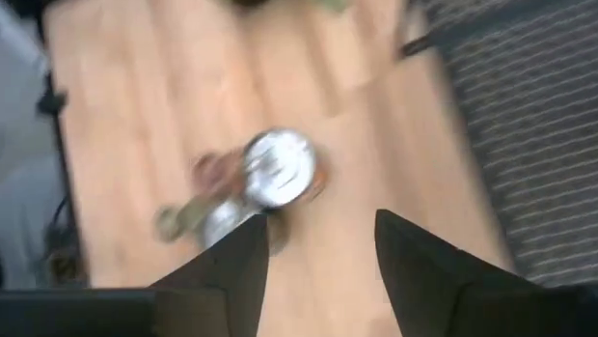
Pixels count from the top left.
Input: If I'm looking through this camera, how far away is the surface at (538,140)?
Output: Around 27.5 cm.
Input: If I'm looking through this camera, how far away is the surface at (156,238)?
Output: Around 43.2 cm.
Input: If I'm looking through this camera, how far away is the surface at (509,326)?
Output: Around 5.0 cm.
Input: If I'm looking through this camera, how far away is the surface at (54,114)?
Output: Around 49.6 cm.
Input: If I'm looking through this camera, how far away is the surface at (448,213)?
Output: Around 35.0 cm.
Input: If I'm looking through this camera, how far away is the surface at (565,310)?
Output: Around 4.1 cm.
